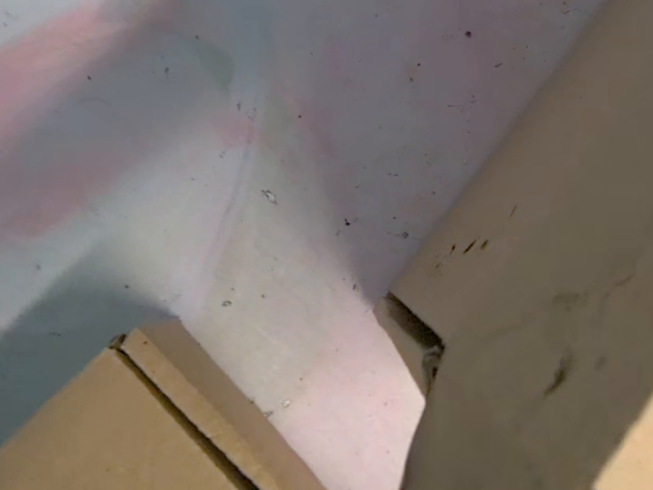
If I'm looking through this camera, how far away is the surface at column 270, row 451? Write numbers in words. Twenty-five centimetres
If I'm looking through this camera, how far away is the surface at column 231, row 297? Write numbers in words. Twenty-nine centimetres
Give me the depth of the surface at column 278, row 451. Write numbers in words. Twenty-six centimetres
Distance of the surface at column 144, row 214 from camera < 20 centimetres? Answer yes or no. No
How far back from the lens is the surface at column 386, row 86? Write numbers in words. Twenty-nine centimetres
